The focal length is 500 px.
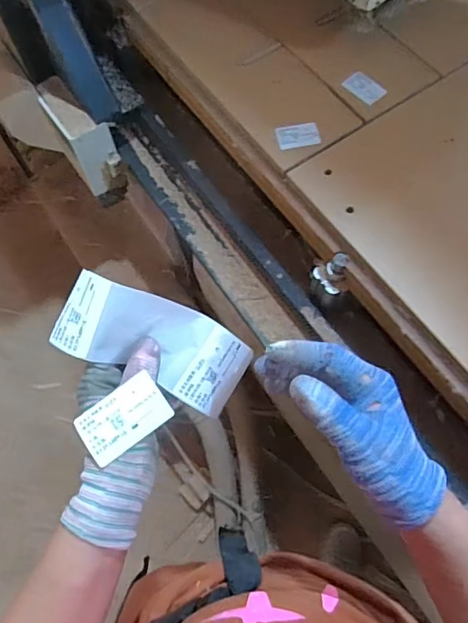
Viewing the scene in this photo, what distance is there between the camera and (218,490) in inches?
44.54

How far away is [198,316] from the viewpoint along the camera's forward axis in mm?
382

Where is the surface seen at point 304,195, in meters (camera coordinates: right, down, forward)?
(0.097, -0.161, 0.689)

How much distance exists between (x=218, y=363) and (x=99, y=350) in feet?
0.290

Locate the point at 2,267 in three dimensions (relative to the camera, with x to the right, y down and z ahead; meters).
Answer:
(-0.720, -0.139, 1.571)

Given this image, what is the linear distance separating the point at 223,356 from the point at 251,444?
0.831m

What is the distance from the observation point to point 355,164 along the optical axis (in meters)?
0.713

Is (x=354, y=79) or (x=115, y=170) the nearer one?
(x=354, y=79)

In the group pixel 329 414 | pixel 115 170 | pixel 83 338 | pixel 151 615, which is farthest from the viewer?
pixel 115 170

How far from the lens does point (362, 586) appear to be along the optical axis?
0.479 meters

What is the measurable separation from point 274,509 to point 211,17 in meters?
1.114

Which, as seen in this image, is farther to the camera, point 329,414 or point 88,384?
point 88,384

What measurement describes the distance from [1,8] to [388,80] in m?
0.632

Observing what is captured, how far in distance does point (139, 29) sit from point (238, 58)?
0.211 m

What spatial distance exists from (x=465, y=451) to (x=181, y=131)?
2.528 feet

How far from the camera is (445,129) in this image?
27.96 inches

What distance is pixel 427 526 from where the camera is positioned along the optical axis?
0.327m

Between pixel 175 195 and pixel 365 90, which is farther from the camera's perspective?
pixel 175 195

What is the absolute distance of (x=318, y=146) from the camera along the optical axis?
28.13 inches

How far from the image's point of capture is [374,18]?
754 mm

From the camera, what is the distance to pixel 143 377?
354mm

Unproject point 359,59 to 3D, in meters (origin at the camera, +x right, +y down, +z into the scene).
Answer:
(0.193, -0.388, 0.760)

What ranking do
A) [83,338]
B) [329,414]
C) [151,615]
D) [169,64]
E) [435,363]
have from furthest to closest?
[169,64]
[435,363]
[151,615]
[83,338]
[329,414]
